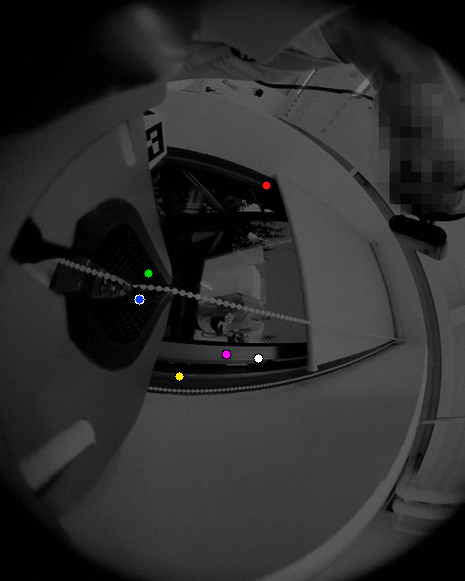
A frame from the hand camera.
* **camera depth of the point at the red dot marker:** 0.506 m
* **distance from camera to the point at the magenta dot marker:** 0.262 m
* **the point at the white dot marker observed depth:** 0.281 m
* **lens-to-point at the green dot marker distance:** 0.070 m
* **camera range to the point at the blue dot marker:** 0.072 m
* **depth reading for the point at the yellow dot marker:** 0.189 m
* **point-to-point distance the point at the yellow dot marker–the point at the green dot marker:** 0.190 m
